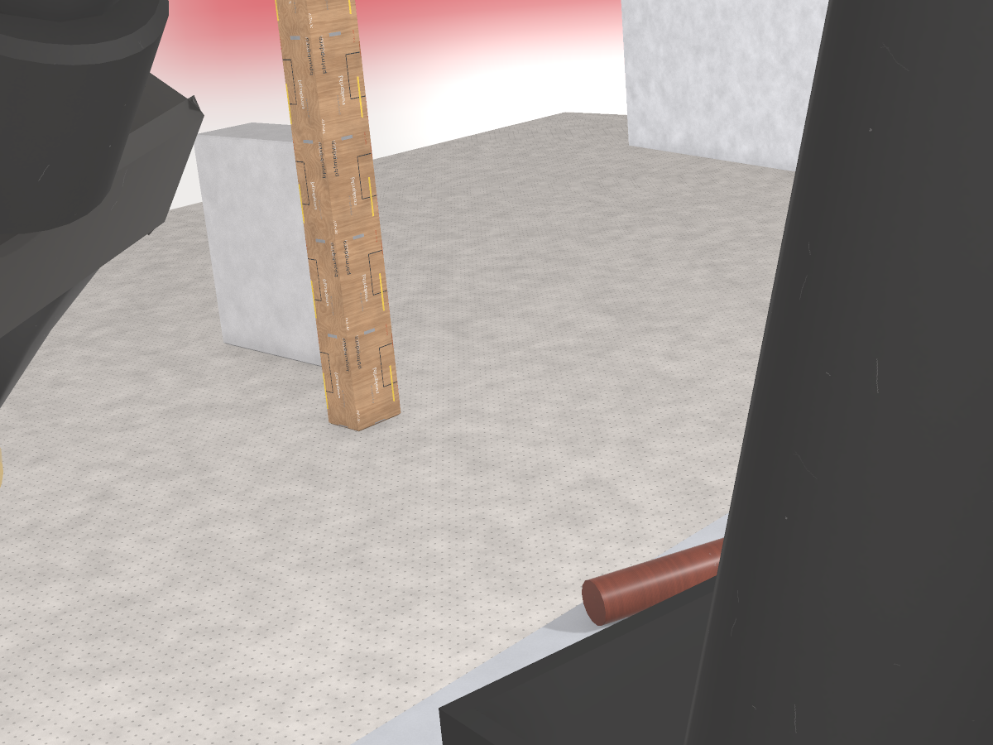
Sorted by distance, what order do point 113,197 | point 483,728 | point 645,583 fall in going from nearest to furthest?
point 113,197 < point 483,728 < point 645,583

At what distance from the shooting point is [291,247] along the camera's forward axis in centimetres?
317.9

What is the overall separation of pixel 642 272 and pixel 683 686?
10.834 feet

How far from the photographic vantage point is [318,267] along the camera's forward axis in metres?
2.747

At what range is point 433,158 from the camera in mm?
5759

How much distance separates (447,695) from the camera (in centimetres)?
69.7

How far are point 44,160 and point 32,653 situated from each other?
1.876 metres

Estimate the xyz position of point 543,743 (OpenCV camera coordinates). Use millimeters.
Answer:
(16, 126, 483)

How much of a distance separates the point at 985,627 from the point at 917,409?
0.031 metres

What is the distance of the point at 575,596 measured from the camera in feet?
6.824

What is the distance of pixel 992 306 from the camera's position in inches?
6.12

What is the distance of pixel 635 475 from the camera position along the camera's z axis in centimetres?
248.8

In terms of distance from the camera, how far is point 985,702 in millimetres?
180

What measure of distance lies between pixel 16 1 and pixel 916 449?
0.720ft

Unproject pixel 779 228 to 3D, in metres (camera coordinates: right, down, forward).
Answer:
(0.819, -0.418, 4.137)

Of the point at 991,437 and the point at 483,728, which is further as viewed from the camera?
the point at 483,728

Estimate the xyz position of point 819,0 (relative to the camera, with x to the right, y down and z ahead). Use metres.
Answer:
(1.044, -1.202, 4.614)

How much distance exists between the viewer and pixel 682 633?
1.693ft

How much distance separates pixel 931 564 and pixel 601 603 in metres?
0.577

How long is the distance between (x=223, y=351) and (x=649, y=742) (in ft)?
9.812

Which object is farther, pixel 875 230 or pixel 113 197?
pixel 113 197

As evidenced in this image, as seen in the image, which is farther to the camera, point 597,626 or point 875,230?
point 597,626

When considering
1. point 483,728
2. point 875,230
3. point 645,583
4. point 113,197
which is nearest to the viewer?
point 875,230
